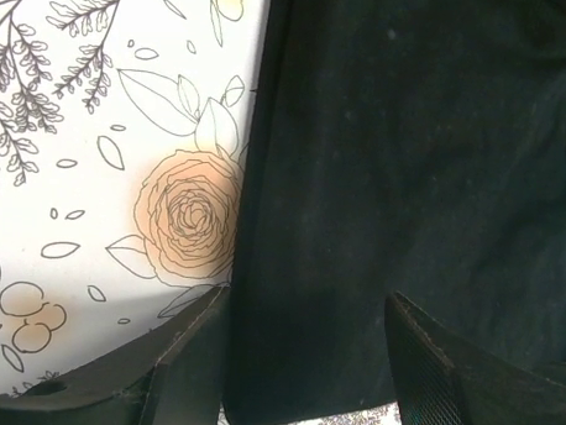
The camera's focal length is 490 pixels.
I want to know how far the point at (425, 223) is from the camera.
Answer:
It's 20.5 centimetres away.
Check which of the point at (76, 161) and the point at (528, 257) is farther from the camera.
Answer:
Farther: the point at (528, 257)
I'd like the distance from the camera to the shirt at (418, 163).
Answer:
About 20.0 centimetres.
